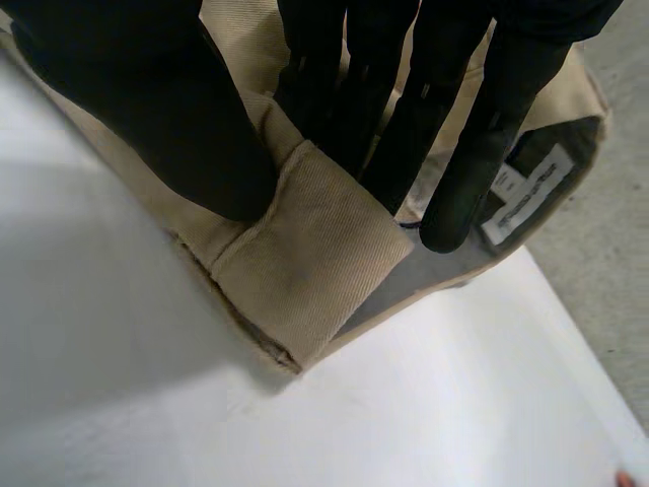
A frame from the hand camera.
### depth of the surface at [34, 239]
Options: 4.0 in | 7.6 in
4.0 in

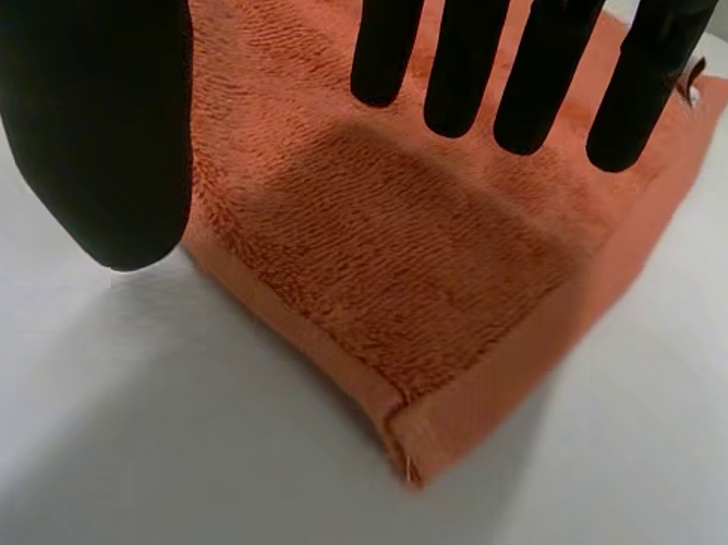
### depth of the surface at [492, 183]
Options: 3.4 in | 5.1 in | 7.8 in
7.8 in

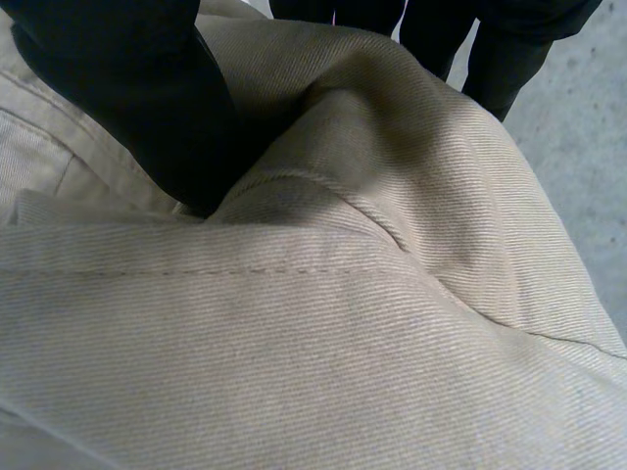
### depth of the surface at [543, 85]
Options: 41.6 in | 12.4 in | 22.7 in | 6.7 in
22.7 in

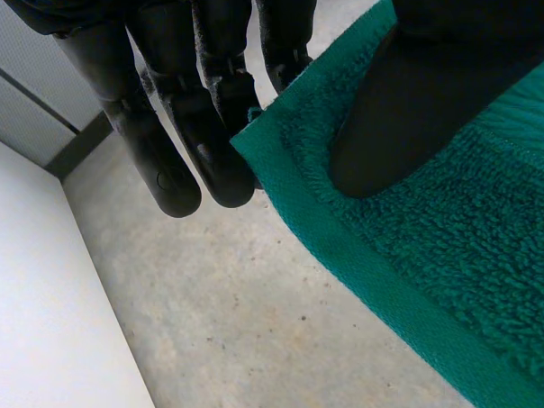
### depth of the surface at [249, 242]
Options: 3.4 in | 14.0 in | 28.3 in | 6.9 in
28.3 in

